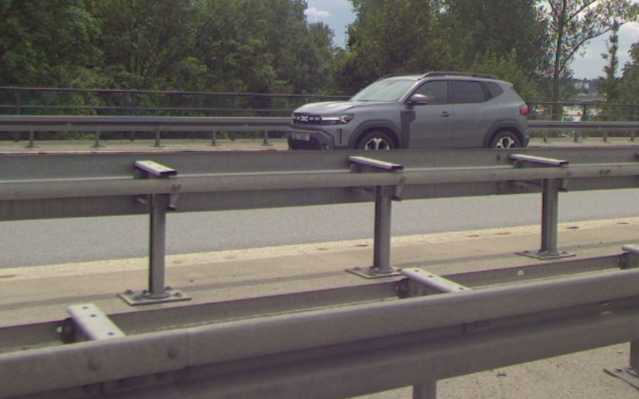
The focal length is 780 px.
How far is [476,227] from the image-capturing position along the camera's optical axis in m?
6.37

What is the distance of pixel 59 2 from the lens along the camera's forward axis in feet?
78.9

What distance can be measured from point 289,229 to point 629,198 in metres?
4.34

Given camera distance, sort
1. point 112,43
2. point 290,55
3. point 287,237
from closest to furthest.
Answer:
point 287,237, point 112,43, point 290,55

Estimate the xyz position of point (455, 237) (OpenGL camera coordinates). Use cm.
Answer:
(96, -25, -554)

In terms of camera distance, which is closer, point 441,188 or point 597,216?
point 441,188

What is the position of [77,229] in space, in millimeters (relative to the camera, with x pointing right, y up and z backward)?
(-1820, -207, -5962)

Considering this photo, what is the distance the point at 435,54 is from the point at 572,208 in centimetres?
2725

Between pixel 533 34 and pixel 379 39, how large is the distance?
110ft

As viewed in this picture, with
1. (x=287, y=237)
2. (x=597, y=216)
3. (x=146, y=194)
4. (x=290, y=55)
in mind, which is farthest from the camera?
(x=290, y=55)

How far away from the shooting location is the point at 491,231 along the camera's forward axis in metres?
5.83

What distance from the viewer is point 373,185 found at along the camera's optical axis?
14.6 feet

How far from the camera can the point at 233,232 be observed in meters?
6.01

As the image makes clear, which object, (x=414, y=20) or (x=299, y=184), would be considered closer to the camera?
(x=299, y=184)

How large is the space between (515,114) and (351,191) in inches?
357

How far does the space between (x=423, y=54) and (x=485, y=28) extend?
110 ft

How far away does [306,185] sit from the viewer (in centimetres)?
463

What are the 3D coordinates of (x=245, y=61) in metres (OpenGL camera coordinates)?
(-3.44, 6.20, -36.05)

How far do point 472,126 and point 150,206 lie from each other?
9693 mm

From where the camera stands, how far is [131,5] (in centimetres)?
3673

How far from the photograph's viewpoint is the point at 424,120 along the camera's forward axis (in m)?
12.5

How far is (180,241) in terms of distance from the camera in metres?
5.40

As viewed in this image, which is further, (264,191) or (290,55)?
(290,55)
